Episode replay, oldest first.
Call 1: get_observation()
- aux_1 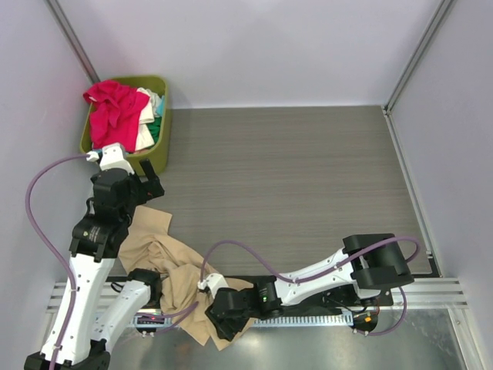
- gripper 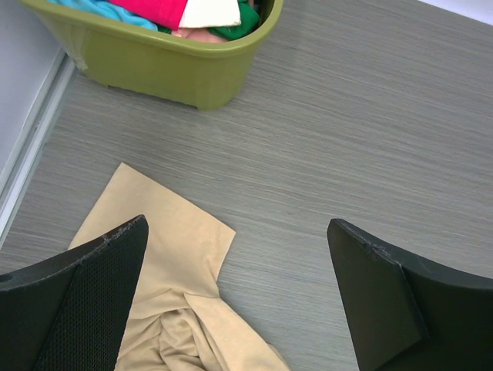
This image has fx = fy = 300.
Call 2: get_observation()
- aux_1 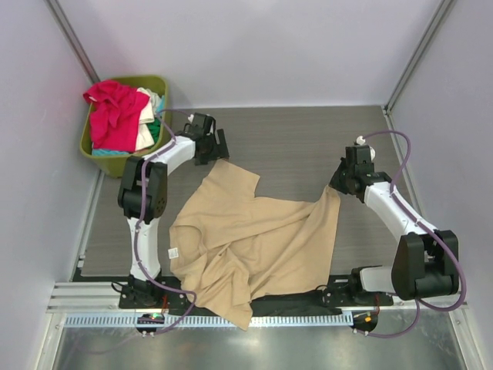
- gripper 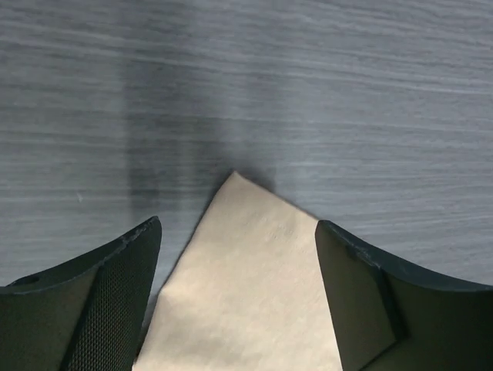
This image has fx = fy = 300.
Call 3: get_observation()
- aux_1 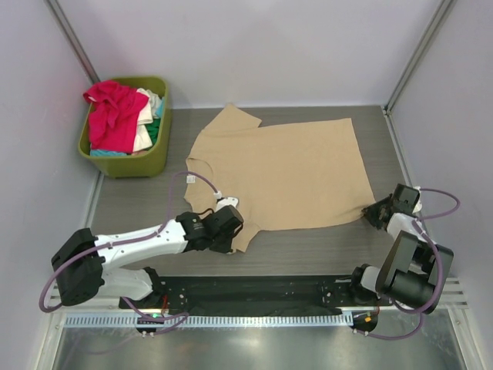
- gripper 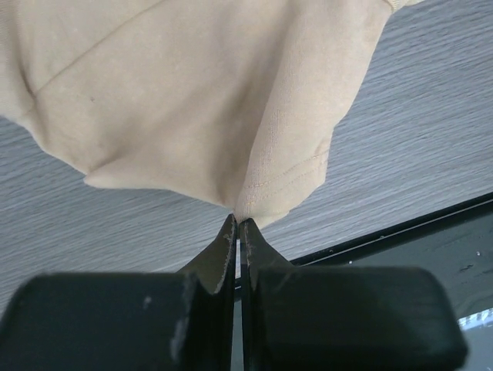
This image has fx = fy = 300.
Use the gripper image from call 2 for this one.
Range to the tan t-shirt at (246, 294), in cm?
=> 19.1 centimeters
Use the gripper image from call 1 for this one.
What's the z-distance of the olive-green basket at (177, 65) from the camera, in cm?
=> 31.6 centimeters
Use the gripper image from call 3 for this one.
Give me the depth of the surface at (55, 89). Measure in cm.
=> 15.5 centimeters
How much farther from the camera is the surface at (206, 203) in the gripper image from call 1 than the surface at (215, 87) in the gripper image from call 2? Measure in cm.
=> 26.4 centimeters
